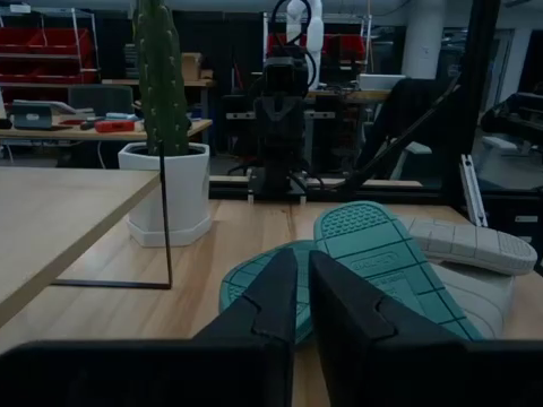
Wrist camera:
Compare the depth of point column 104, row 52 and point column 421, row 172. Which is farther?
Point column 104, row 52
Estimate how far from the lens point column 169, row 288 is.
448 mm
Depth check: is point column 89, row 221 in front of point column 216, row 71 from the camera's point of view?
Yep
